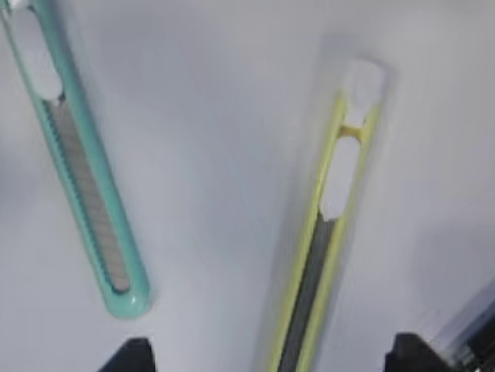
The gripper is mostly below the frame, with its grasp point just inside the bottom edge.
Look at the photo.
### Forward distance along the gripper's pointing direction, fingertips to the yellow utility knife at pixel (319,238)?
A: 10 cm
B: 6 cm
A

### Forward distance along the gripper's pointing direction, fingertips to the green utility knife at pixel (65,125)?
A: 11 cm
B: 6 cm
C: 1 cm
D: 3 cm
A

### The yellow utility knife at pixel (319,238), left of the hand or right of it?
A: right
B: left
A

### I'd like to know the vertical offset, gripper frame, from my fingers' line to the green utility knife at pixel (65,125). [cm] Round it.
Up by 1 cm

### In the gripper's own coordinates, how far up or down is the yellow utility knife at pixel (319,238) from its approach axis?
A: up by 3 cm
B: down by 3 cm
B

